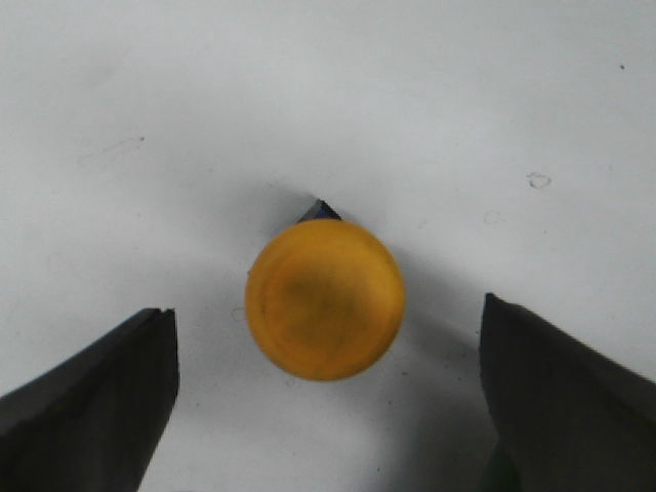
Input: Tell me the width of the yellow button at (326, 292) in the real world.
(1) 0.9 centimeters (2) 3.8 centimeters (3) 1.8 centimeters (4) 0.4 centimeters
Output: (2) 3.8 centimeters
